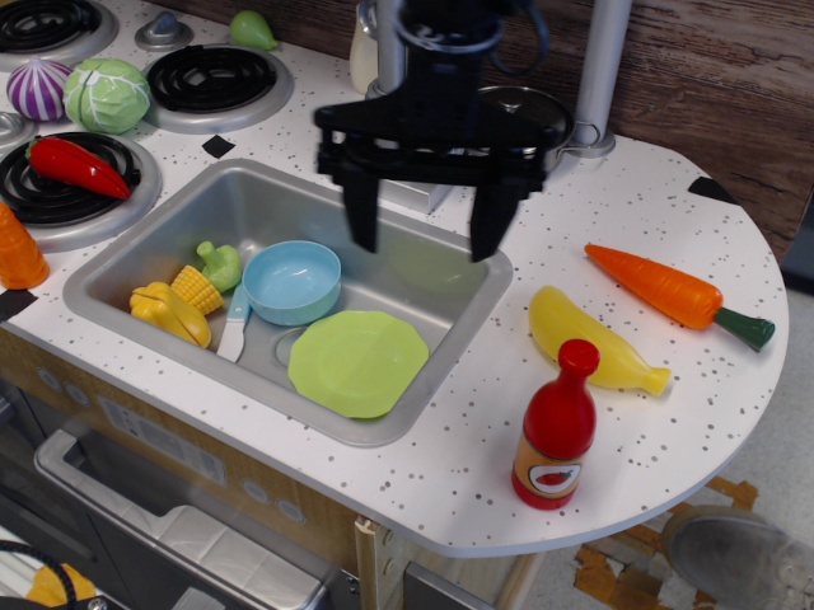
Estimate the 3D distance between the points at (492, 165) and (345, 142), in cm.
6.4
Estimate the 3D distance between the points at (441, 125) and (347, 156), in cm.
4.3
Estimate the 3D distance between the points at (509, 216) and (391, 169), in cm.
5.6
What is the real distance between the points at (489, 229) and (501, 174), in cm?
3.0
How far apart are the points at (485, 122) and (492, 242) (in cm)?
5.6
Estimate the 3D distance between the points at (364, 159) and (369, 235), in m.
0.040
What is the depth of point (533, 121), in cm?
32.8
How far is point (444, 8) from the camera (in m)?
0.273
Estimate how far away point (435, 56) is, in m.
0.279
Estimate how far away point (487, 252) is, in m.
0.358
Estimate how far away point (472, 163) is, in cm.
33.5
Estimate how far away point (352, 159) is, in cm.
32.5
